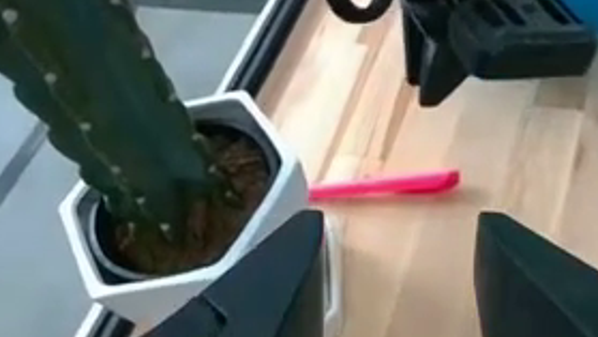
[request] What's the camera depth reading for point (170,101) in millimeters? A rough figure will do. Reply in plain English.
[reply] I'd estimate 329 mm.
[request] Distance of point (71,26) from the lens in millimeters? A rough figure will do. Reply in plain English.
[reply] Maybe 274 mm.
[request] dist point (153,9) to point (331,114) in millimeters? A rough figure will do. Reply in plain English.
[reply] roughly 1873 mm
[request] What is the Euclidean distance between point (43,41) and point (28,320) in millimeters? A rough figure will do. Reply in plain English.
[reply] Just about 1584 mm.
[request] Quick one: depth of point (331,114) in millimeters? A rough figure will do. Reply in plain English.
[reply] Depth: 574 mm.
[request] From the camera, how far is point (494,235) in millimeters? A rough figure will do. Reply in plain English.
[reply] The camera is 95 mm from point (494,235).
[request] Are the camera and point (28,320) more than 4000 mm apart? (yes/no)
[reply] no
[request] Say the depth of point (43,41). Answer in millimeters. A rough figure will do. Reply in plain English.
[reply] About 270 mm from the camera.
